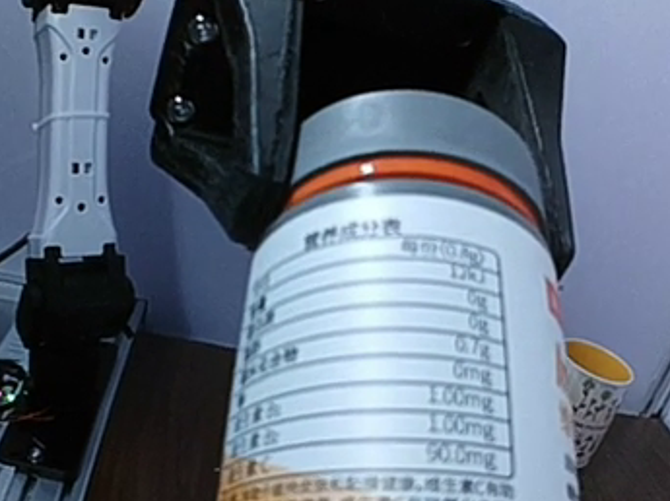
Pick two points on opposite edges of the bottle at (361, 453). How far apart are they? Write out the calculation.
Physical size ≈ 4.4 cm
Opposite edges: (226, 453), (571, 453)
Size in pixels = 571 − 226 = 345 px
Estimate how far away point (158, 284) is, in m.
0.719
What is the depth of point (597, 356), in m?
0.697
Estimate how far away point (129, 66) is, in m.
0.599
